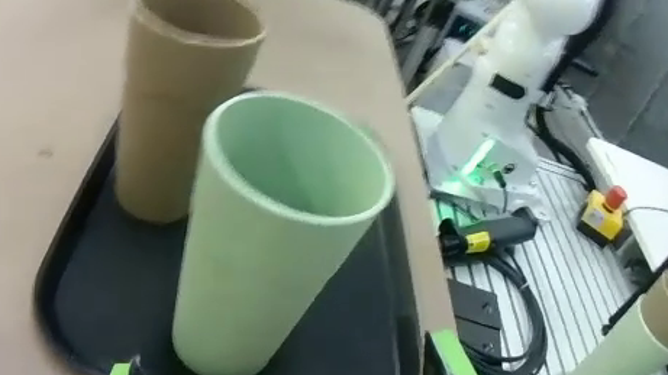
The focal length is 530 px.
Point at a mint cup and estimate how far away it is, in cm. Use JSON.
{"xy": [294, 183], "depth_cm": 28.4}
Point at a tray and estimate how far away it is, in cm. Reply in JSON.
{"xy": [347, 368], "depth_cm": 33.4}
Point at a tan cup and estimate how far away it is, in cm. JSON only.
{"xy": [176, 99], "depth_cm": 30.2}
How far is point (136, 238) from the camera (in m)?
0.363
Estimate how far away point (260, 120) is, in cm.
26.0
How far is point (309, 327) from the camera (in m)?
0.351
